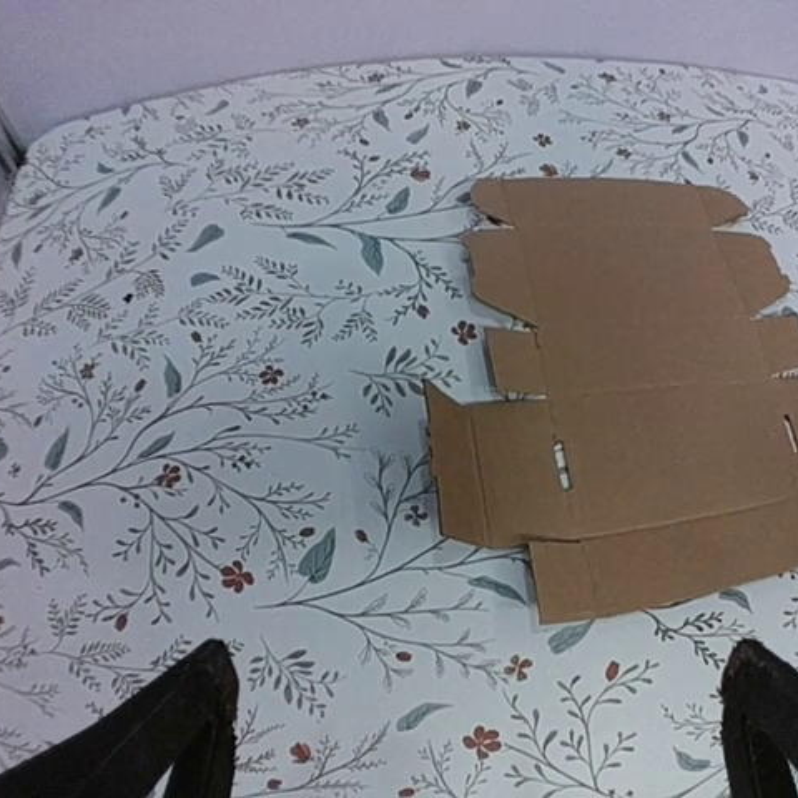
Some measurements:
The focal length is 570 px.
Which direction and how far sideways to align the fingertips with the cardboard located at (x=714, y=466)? Around 15.3 centimetres to the right.
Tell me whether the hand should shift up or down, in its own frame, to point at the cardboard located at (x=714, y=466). Move down.
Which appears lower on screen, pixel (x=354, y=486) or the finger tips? The finger tips are lower in the frame.
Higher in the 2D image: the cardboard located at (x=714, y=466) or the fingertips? In the 2D image, the cardboard located at (x=714, y=466) appears higher than the fingertips.
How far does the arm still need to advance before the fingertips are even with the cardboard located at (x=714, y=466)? Around 23.4 centimetres to go.
